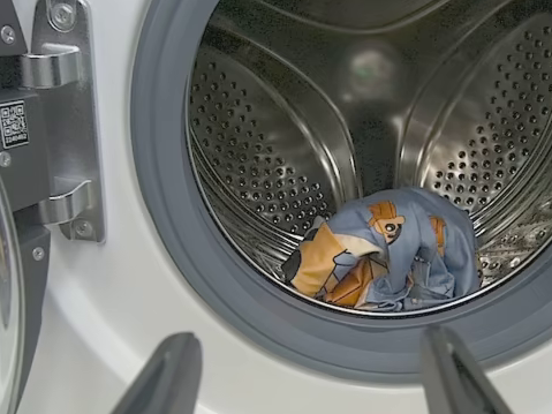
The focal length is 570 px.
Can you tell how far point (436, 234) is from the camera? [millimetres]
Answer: 444
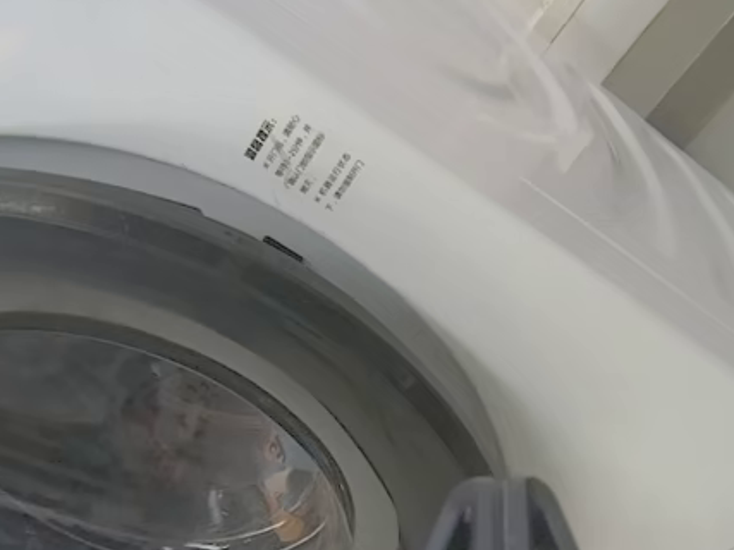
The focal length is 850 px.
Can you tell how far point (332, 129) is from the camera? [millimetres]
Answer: 355
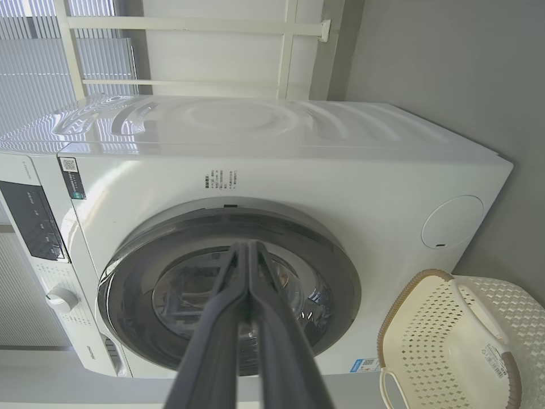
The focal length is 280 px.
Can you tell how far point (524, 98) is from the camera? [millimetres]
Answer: 429
